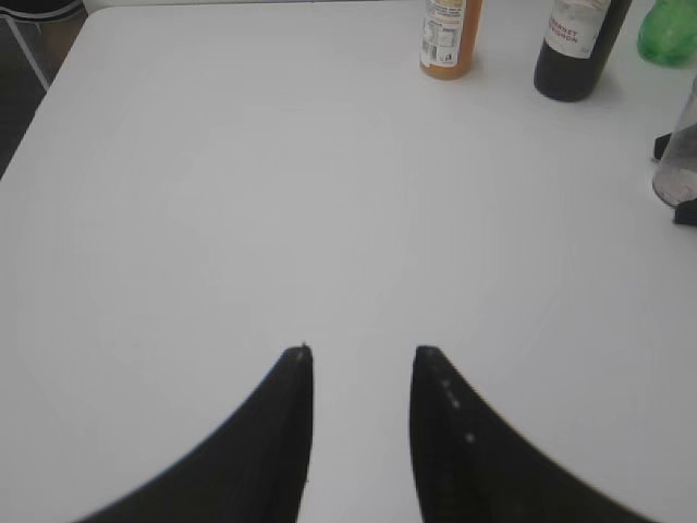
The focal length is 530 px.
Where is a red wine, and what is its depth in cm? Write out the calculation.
Position in the image: (584, 26)
Opposite edges: (547, 31), (608, 55)
Apparent size = √((608 - 547)² + (55 - 31)²) = 66 px
Physical size ≈ 5.6 cm
Depth = focal length · physical size / apparent size = 530 · 5.6 / 66 = 45.0 cm
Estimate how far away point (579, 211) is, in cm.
43.0
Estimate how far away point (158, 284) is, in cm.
38.6
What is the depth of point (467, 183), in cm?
45.0
